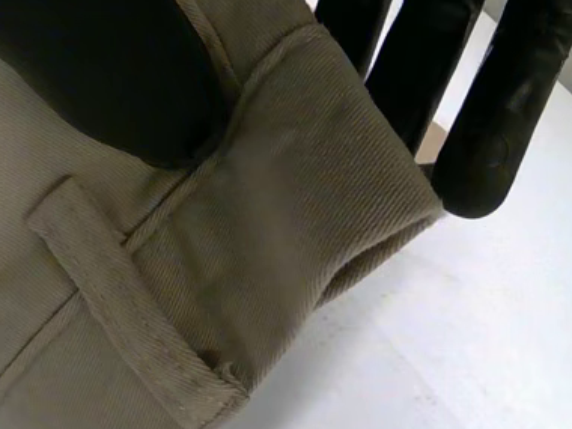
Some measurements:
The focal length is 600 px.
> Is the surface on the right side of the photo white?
Yes, the surface on the right is white.
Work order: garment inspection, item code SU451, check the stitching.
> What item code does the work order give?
The work order gives the item code SU451.
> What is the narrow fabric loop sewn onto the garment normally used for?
Holding a belt in place.
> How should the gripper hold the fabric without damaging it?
Grip a fold firmly and avoid yanking the seams.
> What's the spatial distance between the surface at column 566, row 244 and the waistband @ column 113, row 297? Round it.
around 36 centimetres
